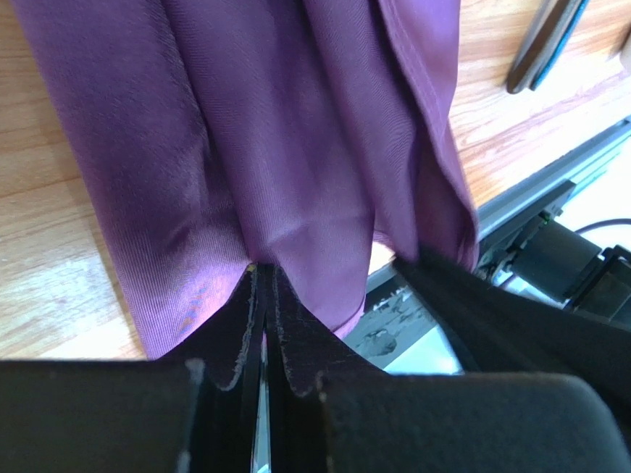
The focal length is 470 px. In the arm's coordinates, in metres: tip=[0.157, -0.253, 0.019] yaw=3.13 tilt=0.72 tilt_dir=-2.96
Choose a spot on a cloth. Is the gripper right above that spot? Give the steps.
Cloth: pixel (249, 68)
Where the gripper would land: (232, 246)
Gap right in the picture ≈ 0.001 m
Gap up in the picture ≈ 0.067 m
Picture right, in the arm's axes = (cos(yaw), sin(yaw)) = (cos(3.13), sin(3.13)) = (-1.000, 0.012)
Picture up, in the arm's axes = (-sin(yaw), cos(yaw)) = (-0.012, -1.000)
Move = gap right × picture right + gap up × picture up = 0.001 × (-1.000, 0.012) + 0.067 × (-0.012, -1.000) = (-0.002, -0.067) m
New position = tip + move = (0.157, -0.253) + (-0.002, -0.067) = (0.155, -0.320) m
Distance to move = √((-0.002)² + (-0.067)²) = 0.067 m
Lined up (within 0.02 m)? 0.067 ≥ 0.02, so no
